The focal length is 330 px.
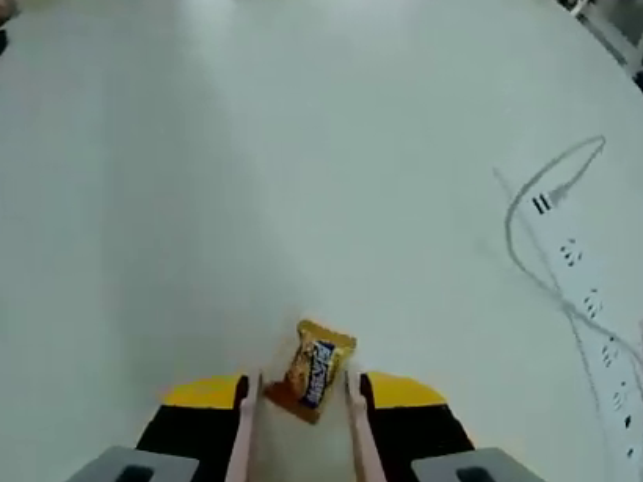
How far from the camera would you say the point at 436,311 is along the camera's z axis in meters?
0.164

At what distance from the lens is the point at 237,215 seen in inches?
6.66

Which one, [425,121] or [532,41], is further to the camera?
[532,41]

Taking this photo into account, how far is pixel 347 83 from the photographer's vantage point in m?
0.219

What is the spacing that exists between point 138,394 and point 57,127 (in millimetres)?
194

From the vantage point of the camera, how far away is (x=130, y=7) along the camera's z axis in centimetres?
24.1

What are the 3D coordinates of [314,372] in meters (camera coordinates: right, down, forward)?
(-0.003, 0.057, 0.135)

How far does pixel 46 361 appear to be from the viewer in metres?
0.122

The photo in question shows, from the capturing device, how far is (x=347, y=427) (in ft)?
0.449

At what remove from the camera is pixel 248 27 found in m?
0.236

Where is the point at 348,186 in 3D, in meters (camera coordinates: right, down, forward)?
(0.016, -0.031, 0.185)

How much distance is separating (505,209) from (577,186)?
10.4 centimetres

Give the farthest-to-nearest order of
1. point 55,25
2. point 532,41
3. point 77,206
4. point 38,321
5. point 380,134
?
point 532,41, point 55,25, point 380,134, point 77,206, point 38,321

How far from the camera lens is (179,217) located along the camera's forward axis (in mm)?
164

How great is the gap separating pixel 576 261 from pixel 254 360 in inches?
8.82

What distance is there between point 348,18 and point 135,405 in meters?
0.336

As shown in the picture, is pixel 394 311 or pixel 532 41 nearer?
pixel 394 311

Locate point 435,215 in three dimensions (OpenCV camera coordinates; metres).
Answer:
(0.066, -0.014, 0.186)

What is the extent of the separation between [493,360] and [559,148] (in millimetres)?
203

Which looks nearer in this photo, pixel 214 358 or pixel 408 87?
pixel 214 358

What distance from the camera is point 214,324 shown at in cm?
14.7

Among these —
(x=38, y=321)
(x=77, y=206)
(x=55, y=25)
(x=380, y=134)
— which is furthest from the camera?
(x=55, y=25)

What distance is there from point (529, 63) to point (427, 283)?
0.312m
